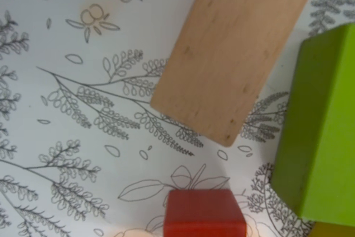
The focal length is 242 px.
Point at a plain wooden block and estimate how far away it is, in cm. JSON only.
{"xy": [236, 39], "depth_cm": 7.1}
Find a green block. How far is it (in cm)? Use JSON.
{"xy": [348, 124], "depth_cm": 7.9}
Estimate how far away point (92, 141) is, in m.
0.103
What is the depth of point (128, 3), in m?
0.094
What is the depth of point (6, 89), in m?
0.097
